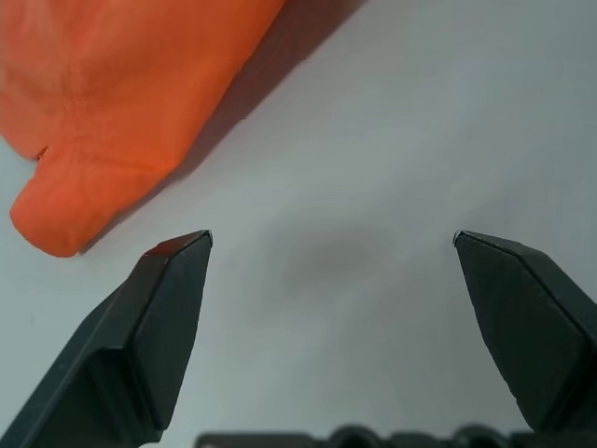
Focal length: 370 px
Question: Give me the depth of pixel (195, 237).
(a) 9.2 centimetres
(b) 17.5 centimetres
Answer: a

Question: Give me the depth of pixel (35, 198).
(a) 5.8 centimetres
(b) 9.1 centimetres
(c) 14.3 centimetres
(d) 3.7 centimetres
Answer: c

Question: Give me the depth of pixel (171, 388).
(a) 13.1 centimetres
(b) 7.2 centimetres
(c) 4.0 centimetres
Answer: b

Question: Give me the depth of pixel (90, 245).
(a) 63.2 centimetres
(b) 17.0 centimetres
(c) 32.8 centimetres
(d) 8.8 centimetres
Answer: b

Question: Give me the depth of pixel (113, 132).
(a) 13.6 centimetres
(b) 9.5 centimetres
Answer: a

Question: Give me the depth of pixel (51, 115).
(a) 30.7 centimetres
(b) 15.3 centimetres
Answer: b

